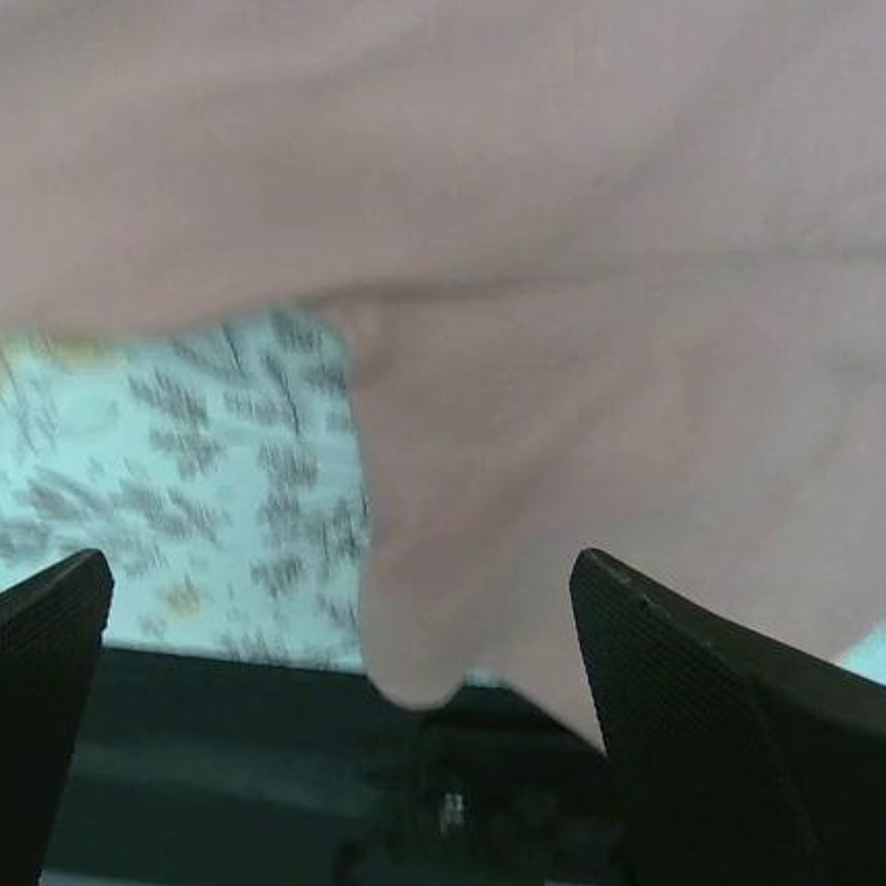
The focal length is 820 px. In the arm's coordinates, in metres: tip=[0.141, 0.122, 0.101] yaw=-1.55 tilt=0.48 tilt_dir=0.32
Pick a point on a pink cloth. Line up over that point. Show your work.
Pink cloth: at (646, 228)
Where the gripper would land: (393, 402)
Offset right in the picture ≈ 0.063 m
Offset up in the picture ≈ 0.050 m
Picture right, in the arm's axes = (cos(yaw), sin(yaw)) = (cos(-1.55), sin(-1.55)) = (0.021, -1.000)
Picture up, in the arm's axes = (-sin(yaw), cos(yaw)) = (1.000, 0.021)
Move = offset right × picture right + offset up × picture up = 0.063 × (0.021, -1.000) + 0.050 × (1.000, 0.021) = (0.051, -0.062) m
Target = tip + move = (0.141, 0.122) + (0.051, -0.062) = (0.192, 0.060) m
Length of the move = √(0.051² + (-0.062)²) = 0.080 m
Already lined up (within 0.02 m)? 0.080 ≥ 0.02, so no
